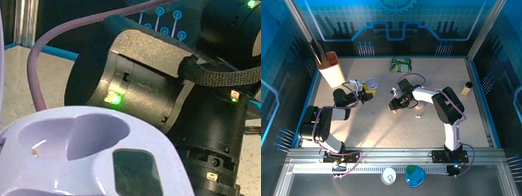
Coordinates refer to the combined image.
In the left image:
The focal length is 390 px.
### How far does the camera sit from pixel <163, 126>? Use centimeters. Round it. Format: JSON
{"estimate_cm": 24}

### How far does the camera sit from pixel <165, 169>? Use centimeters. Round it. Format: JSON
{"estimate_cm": 7}

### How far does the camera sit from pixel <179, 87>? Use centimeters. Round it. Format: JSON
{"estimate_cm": 24}

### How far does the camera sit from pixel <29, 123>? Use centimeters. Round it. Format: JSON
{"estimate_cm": 9}

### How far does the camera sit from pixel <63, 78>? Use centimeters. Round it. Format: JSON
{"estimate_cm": 72}

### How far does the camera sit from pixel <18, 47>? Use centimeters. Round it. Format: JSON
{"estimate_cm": 83}

